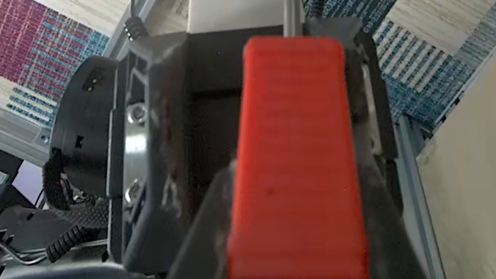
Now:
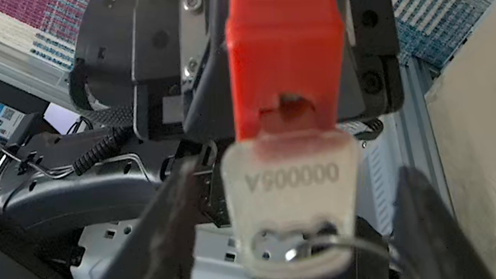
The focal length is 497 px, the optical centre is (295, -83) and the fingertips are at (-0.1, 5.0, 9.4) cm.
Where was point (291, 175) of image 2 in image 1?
out of view
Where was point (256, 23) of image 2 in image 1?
[264, 248]
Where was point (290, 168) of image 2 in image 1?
out of view
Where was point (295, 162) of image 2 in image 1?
out of view
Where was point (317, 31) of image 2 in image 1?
[340, 264]
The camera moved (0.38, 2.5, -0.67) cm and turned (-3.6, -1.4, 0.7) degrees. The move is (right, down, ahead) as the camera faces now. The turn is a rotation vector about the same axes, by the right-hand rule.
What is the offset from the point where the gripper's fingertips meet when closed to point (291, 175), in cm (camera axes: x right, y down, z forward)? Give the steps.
In image 1: out of view, so can't triangulate
Depth by eye ≈ 8.6 cm
Right of the camera ≈ -0.1 cm
Down from the camera ≈ 4.2 cm
From the fingertips = (right, down, depth) − fingertips = (-0.1, 4.2, 8.6) − (-0.1, 5.0, 9.4) = (0.0, -0.8, -0.8) cm
If I closed now, would that point be between the fingertips? maybe
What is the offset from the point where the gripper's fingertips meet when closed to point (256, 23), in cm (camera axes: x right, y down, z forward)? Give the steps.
In image 1: (264, 248)
Lens distortion: small
Without the rotation = (264, 248) rotated by (3.6, 1.4, -0.7) degrees = (281, 205)
Parallax in y = 205 − 23 = 182 px
Pixels from centre = 205 − (-83) = 288 px
Depth = (focal length × move down − pixels from centre × move ahead) / parallax = (497 × 2.5 − 288 × (-0.67)) / 182 = (1242.5 − (-192.96)) / 182 = 1435.46 / 182 = 7.9 cm
Right of the camera = (x − centre x) × depth / focal length = (256 − 295) × 7.9 / 497 = -0.6 cm
Down from the camera = (y − centre y) × depth / focal length = (23 − (-83)) × 7.9 / 497 = 1.7 cm
From the fingertips = (right, down, depth) − fingertips = (-0.6, 1.7, 7.9) − (-0.1, 5.0, 9.4) = (-0.5, -3.3, -1.5) cm
If I closed now, would that point be between the fingertips? no
